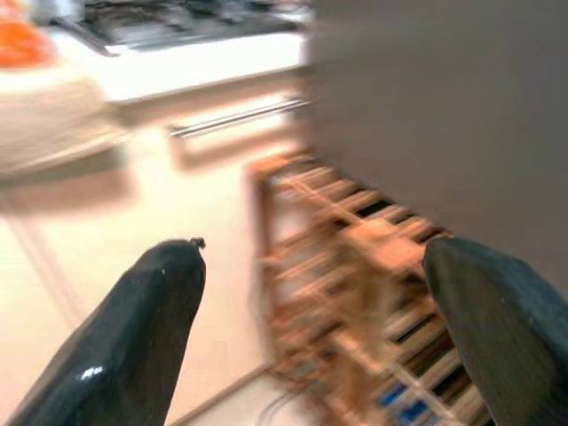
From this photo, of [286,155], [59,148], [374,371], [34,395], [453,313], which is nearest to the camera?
[34,395]

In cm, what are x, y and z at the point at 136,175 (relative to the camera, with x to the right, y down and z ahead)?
(-19.0, -4.7, 45.0)

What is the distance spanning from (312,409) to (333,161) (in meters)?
0.592

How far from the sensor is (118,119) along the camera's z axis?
406 millimetres

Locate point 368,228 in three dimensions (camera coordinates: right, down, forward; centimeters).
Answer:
(9.1, 1.8, 40.6)

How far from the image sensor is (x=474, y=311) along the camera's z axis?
0.262 ft

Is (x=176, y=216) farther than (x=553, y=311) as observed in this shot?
Yes

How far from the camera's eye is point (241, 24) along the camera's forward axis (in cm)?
49.9

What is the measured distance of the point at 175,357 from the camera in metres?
0.079

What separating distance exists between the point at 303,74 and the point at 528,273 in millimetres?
476

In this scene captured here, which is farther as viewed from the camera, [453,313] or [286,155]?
[286,155]

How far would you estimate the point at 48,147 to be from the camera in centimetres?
34.9

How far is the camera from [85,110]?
1.166ft

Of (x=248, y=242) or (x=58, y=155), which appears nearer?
(x=58, y=155)

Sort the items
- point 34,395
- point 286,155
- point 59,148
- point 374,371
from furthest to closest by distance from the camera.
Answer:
1. point 286,155
2. point 374,371
3. point 59,148
4. point 34,395

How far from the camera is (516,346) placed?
67mm

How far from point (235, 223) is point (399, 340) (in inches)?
11.79

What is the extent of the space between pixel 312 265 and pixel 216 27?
39.2 centimetres

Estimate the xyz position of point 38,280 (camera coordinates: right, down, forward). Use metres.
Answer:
(-0.308, 0.083, 0.443)

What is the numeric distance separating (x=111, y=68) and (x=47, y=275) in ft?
0.876

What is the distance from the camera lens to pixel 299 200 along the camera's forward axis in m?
0.485

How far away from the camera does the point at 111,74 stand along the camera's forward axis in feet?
1.204

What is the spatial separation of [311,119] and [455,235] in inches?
10.16
